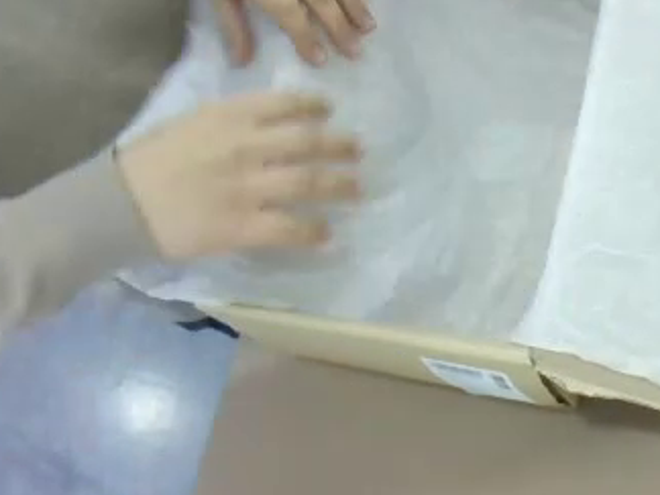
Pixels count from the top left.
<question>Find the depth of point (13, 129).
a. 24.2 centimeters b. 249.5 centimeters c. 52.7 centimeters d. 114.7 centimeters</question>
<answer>c</answer>
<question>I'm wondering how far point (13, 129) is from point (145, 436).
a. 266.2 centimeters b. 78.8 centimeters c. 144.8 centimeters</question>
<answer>c</answer>
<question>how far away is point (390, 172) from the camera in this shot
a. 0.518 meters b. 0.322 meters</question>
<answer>a</answer>
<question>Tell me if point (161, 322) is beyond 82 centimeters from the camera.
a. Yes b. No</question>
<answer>a</answer>
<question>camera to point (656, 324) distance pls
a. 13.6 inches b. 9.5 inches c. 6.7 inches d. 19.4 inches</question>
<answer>a</answer>
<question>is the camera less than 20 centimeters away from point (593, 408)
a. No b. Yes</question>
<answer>a</answer>
